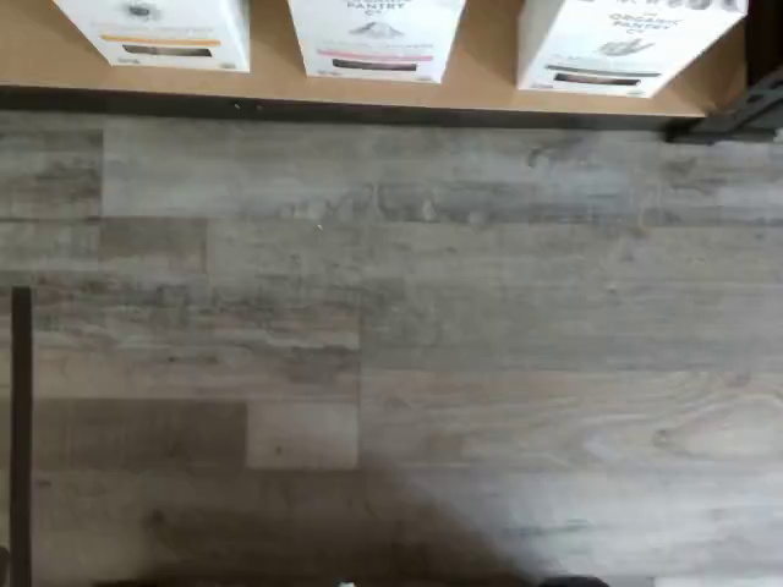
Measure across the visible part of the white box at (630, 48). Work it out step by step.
Actual size ~ 15.7 cm
Edges: (518, 48), (707, 48)
Size in the image = 707 - 518 = 189 px
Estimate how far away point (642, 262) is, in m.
0.73
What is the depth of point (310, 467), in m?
0.71
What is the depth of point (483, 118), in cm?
69.9
